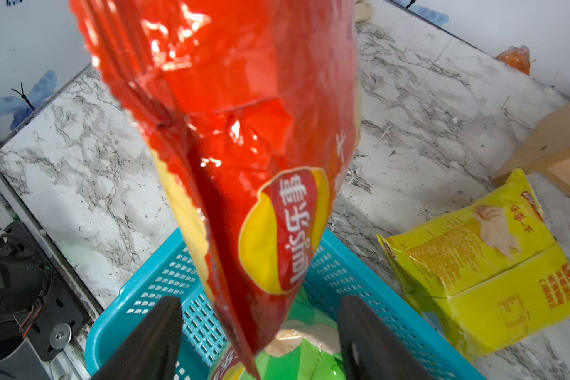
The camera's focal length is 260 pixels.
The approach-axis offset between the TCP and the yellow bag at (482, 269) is 15.1 centimetres.
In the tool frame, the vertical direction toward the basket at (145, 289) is down.
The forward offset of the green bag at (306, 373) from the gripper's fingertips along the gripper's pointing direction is 3.4 centimetres.
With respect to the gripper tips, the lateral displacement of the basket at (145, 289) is 12.0 centimetres to the left.
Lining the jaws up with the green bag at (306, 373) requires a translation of 3.4 centimetres to the right and 10.3 centimetres down.
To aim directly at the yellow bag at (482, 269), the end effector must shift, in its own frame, down.
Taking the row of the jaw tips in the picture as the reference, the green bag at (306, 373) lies below it.
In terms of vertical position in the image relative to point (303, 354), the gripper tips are further up.
